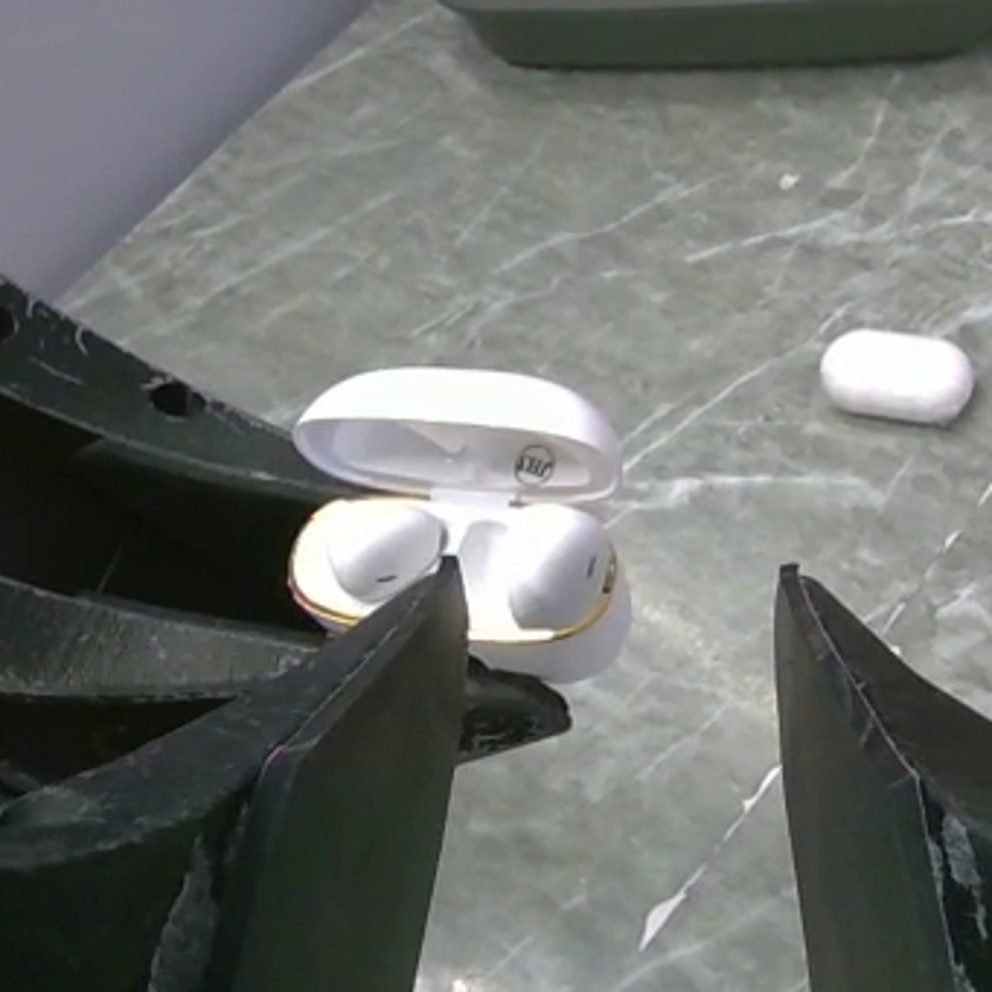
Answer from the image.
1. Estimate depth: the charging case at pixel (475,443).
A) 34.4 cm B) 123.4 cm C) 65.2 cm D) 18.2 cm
D
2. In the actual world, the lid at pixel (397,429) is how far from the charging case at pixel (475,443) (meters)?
0.013 m
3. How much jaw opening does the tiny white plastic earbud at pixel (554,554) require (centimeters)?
1.7 cm
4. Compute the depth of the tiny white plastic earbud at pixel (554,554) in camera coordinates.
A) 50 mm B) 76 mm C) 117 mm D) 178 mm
D
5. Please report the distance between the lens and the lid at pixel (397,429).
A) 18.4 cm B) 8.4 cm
A
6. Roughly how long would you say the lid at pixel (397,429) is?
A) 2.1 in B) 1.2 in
A
